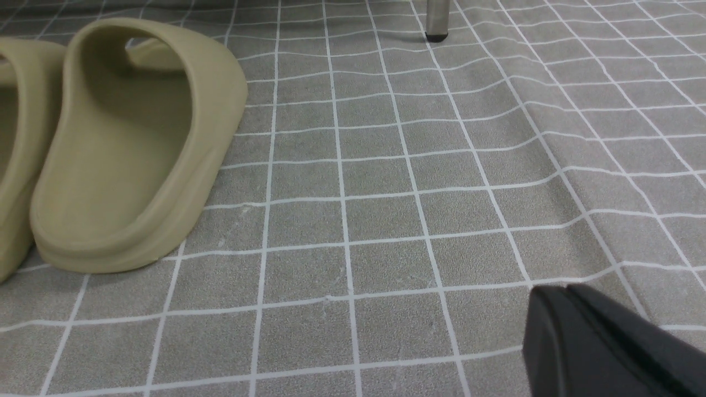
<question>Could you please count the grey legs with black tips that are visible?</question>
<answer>One</answer>
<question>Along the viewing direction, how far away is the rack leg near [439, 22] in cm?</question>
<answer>47.6</answer>
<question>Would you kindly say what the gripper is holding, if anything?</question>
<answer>Nothing visible</answer>
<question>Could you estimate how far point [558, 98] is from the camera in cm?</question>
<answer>40.4</answer>
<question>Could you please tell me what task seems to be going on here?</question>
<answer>Probably tidying or arranging footwear</answer>
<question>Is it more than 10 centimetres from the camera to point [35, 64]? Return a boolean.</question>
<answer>true</answer>
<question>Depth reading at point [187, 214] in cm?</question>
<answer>30.4</answer>
